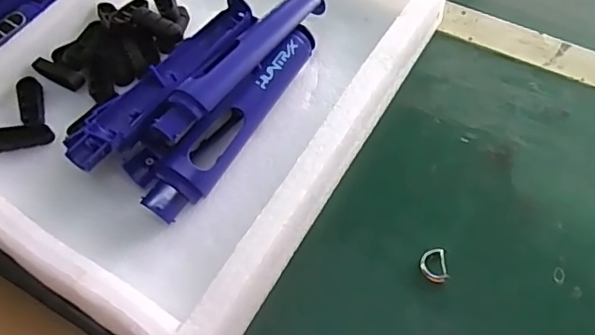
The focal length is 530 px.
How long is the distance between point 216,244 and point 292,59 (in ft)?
0.491

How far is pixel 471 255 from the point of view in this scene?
35.6 cm

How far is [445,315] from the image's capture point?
0.344m

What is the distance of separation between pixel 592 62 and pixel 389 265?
0.252 meters

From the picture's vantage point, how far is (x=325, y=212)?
386 mm

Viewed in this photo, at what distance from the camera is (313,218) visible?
1.231 feet

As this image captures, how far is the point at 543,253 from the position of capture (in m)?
0.355

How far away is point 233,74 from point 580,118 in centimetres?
27.3

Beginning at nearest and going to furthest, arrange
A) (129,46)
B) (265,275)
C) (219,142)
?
1. (265,275)
2. (219,142)
3. (129,46)

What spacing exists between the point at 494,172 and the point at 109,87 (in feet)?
1.010

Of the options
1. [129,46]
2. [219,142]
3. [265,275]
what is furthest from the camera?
[129,46]

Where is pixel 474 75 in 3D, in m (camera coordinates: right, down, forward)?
(0.150, -0.078, 0.435)

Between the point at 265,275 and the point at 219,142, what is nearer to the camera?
the point at 265,275

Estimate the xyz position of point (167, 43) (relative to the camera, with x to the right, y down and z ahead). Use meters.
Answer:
(-0.106, -0.103, 0.440)

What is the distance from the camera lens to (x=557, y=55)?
43.8 centimetres

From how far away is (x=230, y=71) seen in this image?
1.237 ft

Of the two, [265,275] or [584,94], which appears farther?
[584,94]

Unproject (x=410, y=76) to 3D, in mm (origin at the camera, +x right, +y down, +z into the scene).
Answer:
(97, -78, 442)

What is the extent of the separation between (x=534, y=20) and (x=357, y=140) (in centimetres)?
23.7

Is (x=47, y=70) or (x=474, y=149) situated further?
(x=47, y=70)

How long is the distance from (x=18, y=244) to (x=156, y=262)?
0.288 feet

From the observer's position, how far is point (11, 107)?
0.435 meters

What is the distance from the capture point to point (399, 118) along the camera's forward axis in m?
0.421
